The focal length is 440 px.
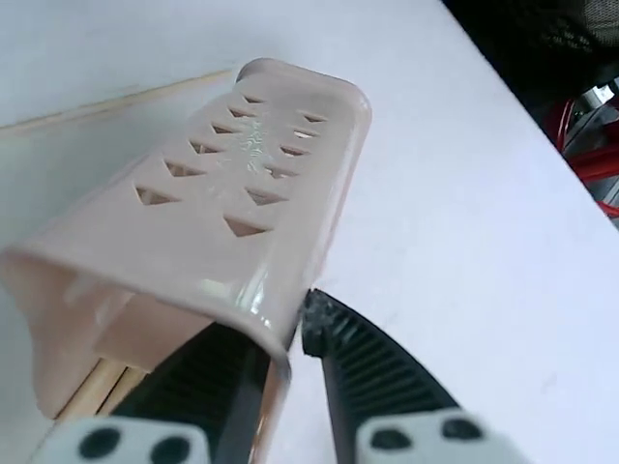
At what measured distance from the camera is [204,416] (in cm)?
8.4

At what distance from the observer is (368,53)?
1.220 ft

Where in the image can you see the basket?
(242, 184)

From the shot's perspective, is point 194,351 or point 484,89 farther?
point 484,89

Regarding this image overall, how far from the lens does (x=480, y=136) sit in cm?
39.8

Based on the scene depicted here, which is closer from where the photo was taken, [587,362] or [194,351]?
[194,351]

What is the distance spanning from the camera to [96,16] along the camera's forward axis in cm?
31.4

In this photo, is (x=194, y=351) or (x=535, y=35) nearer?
(x=194, y=351)

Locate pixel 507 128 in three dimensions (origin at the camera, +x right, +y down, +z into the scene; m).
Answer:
(0.188, -0.091, 0.408)

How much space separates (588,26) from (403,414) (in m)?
0.52

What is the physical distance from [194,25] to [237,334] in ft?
0.95

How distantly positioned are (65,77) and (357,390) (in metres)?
0.31

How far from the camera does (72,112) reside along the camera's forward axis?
0.30 metres

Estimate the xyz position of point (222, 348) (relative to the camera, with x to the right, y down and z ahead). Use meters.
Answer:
(-0.019, 0.029, 0.104)

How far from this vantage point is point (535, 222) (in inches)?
16.03

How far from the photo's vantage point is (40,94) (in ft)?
0.97

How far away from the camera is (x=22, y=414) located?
0.26 m

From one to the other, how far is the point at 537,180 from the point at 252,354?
392mm
